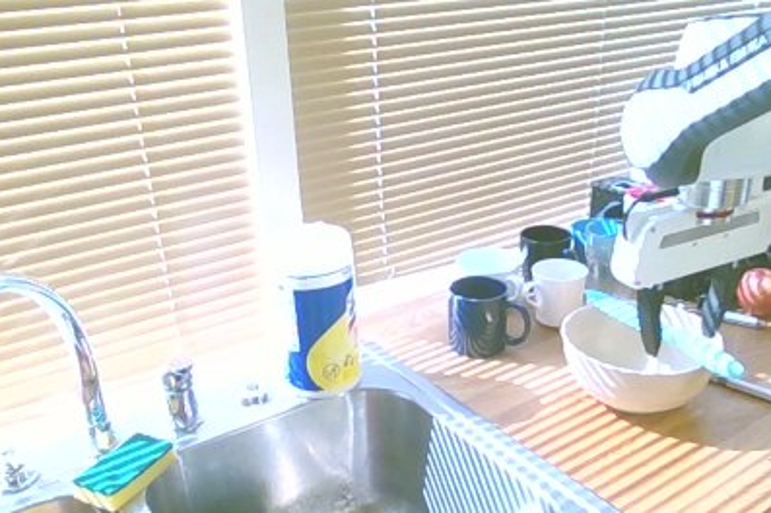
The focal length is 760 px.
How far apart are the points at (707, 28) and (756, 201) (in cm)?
19.2
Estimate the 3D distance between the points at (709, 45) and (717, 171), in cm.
13.7
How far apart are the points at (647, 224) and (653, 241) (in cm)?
2.2
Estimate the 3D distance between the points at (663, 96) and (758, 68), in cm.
9.7
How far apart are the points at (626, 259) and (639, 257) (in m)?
0.013
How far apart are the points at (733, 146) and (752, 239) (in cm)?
23.8
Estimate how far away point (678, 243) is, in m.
0.762
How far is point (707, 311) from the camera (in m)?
0.855
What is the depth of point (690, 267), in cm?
78.1
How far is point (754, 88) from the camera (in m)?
0.517
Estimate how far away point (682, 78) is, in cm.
58.4
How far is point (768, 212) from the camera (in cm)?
79.7
